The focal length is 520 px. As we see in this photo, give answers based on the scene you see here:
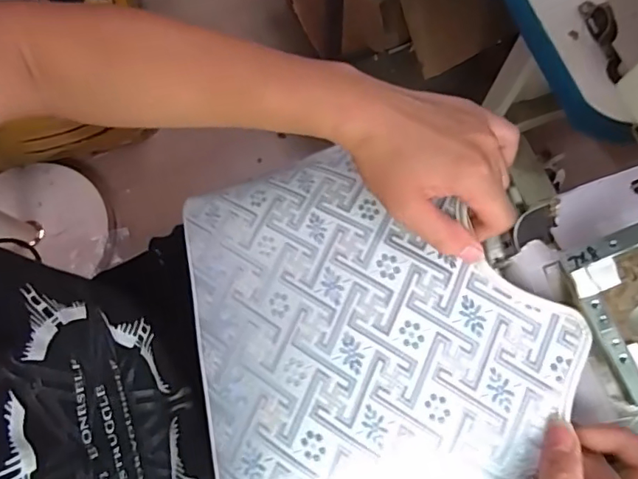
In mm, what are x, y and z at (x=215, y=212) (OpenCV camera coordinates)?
(-88, -23, 443)

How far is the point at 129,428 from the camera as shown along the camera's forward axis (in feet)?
1.131

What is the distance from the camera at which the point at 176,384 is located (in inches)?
16.81

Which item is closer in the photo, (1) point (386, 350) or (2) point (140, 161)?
(1) point (386, 350)

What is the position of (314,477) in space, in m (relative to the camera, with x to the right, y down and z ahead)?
(-0.003, 0.155, 0.342)

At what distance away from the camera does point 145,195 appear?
4.099ft

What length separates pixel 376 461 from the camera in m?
0.340

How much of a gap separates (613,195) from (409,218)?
16.3 cm

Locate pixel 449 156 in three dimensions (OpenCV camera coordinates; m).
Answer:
(0.082, -0.052, 0.326)

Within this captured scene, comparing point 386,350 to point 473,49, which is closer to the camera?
point 386,350

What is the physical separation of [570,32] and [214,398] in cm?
50.9

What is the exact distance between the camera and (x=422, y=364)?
346 mm

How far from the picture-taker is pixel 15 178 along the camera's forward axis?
3.923 ft

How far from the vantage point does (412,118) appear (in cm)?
33.6

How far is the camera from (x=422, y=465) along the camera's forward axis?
0.338 m

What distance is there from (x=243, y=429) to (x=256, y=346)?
5.6 centimetres

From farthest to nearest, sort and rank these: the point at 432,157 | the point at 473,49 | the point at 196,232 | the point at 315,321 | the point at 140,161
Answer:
the point at 140,161, the point at 473,49, the point at 196,232, the point at 315,321, the point at 432,157

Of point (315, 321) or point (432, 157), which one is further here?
point (315, 321)

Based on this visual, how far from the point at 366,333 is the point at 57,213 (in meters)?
1.039

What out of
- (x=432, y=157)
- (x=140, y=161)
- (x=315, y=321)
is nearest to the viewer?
(x=432, y=157)

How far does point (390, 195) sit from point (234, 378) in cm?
16.9

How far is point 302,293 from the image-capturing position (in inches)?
14.98

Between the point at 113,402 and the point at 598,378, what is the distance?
1.042ft
